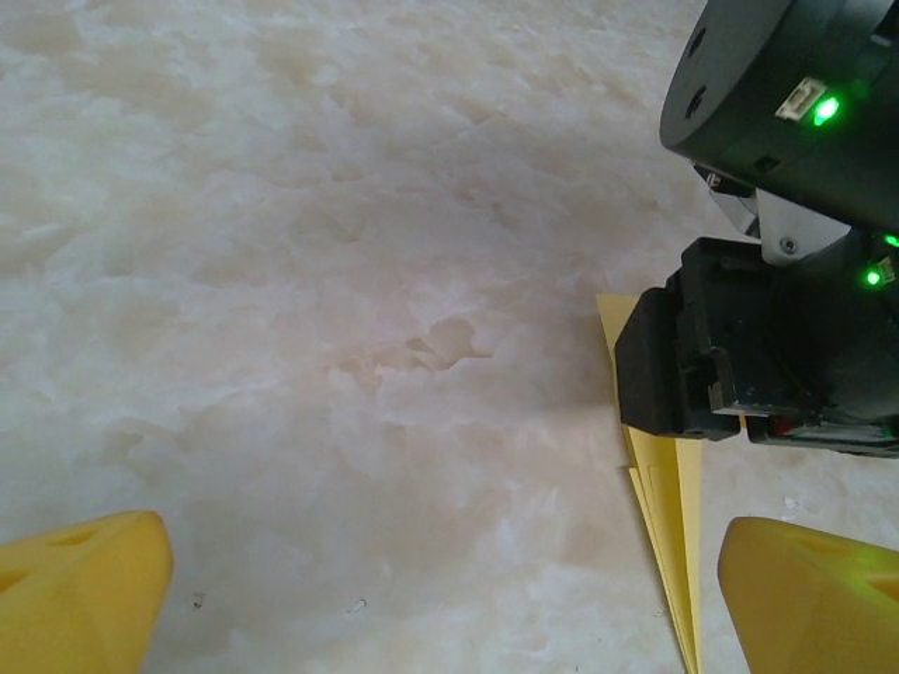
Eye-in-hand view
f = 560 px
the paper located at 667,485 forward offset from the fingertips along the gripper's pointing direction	14.9 cm
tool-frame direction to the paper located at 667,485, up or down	down
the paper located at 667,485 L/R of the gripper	right
